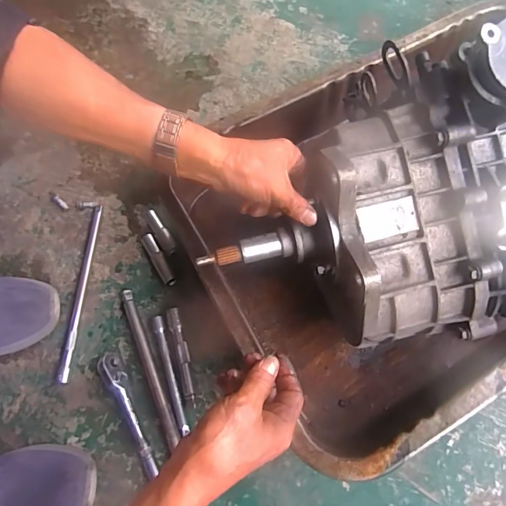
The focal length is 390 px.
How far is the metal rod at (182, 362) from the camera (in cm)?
50.2
